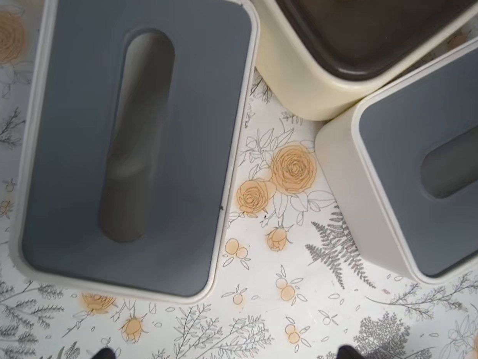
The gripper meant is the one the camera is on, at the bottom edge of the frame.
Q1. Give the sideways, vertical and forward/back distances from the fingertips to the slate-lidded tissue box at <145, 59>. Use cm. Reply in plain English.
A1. 4.6 centimetres to the left, 9.3 centimetres up and 11.4 centimetres forward, relative to the hand.

